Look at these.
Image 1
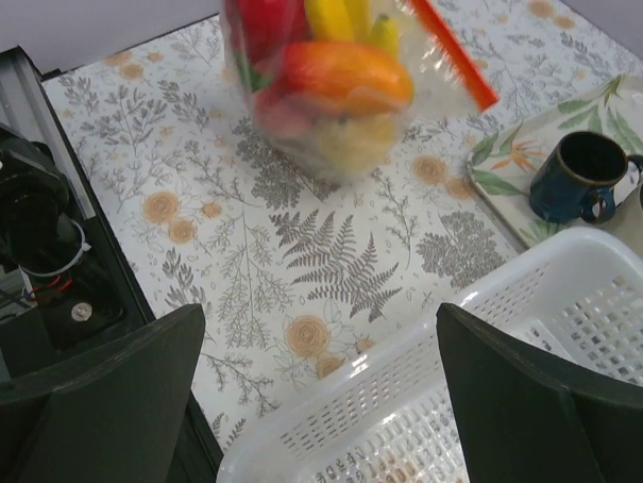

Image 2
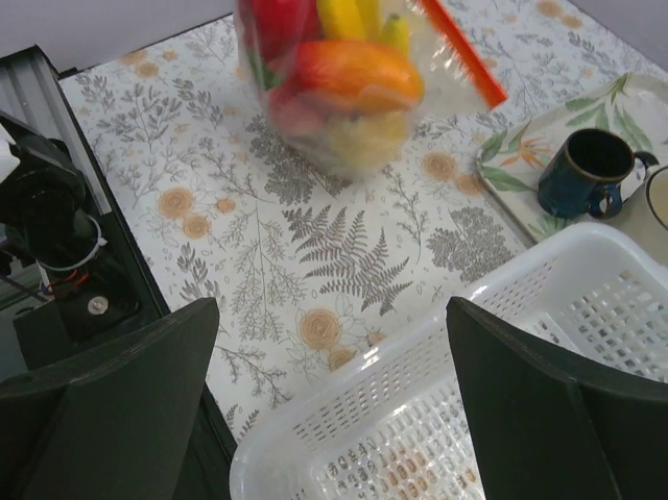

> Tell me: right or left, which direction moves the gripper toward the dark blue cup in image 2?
right
